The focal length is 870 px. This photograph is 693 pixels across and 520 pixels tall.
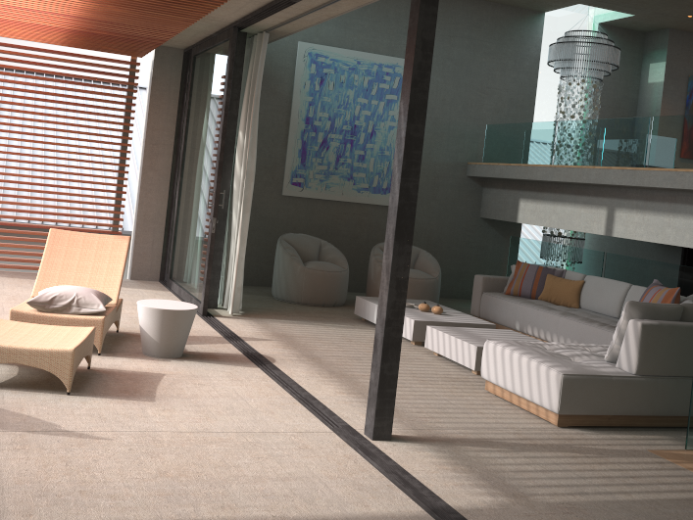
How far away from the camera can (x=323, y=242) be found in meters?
11.0

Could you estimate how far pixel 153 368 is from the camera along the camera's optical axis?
20.7 feet

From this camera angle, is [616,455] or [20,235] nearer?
[616,455]

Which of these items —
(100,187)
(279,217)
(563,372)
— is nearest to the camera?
(563,372)

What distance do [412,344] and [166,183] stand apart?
13.6 ft

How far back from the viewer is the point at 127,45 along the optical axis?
31.3ft

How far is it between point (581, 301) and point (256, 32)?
4553 mm

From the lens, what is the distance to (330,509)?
405 cm

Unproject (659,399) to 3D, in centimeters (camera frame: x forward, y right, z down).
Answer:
(617, 215, 95)

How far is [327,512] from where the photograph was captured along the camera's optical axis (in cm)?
401

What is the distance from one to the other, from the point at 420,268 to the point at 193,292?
124 inches

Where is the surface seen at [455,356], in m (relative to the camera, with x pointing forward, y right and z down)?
(7.58, 0.93, 0.82)

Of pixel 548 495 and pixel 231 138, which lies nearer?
pixel 548 495

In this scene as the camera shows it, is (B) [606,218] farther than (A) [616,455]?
Yes

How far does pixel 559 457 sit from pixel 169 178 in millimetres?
6954

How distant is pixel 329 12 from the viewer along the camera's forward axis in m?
7.44

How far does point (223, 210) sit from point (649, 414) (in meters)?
4.75

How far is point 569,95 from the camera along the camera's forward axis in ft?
40.8

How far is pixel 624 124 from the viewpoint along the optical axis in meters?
9.69

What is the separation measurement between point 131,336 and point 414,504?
3832 mm

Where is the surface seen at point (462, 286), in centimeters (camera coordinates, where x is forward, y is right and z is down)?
(1262, 166, 37)

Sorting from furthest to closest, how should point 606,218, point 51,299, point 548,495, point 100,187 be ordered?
point 100,187
point 606,218
point 51,299
point 548,495

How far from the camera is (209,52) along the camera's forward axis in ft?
31.0
